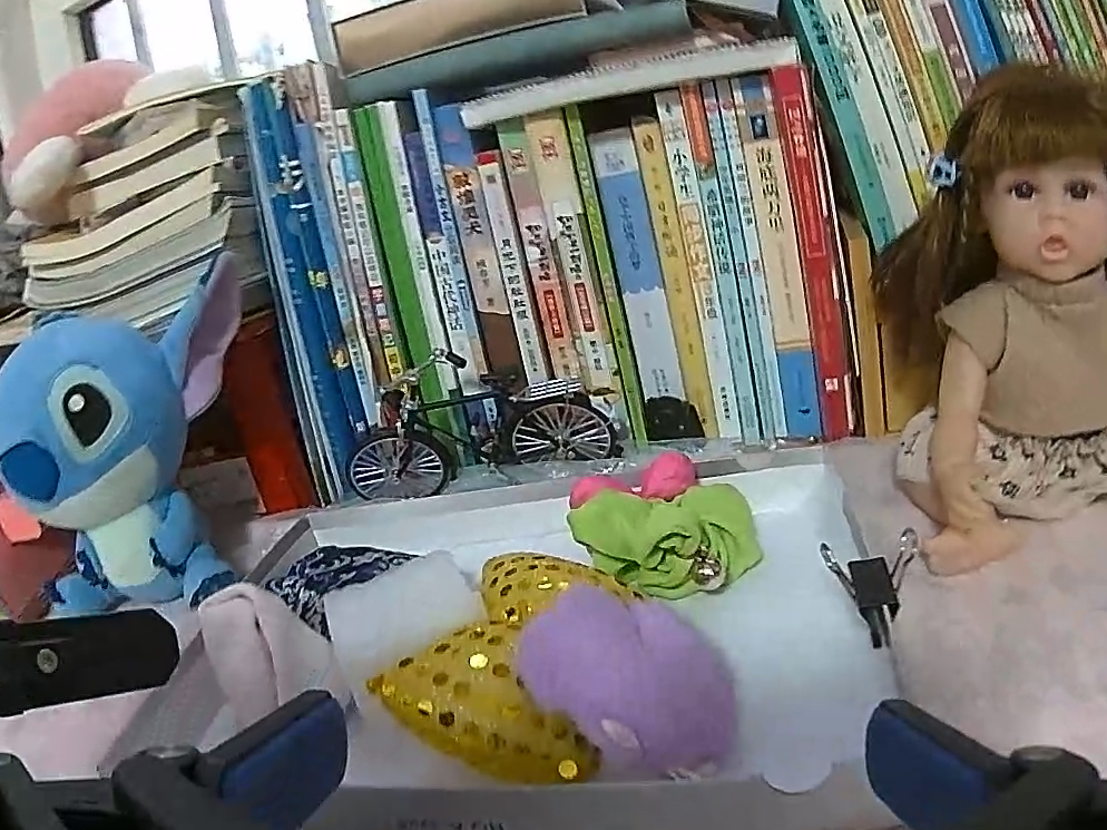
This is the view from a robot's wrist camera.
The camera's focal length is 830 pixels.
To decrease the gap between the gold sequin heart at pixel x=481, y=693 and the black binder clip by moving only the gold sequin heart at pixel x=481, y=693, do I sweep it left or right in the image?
right
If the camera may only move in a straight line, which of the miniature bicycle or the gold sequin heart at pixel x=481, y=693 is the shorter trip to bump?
the gold sequin heart
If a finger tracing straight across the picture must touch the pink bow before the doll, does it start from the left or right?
left
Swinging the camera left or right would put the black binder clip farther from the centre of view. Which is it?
left
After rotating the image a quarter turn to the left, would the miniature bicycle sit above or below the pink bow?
below
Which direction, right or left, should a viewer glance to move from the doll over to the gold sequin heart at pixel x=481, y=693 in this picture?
left
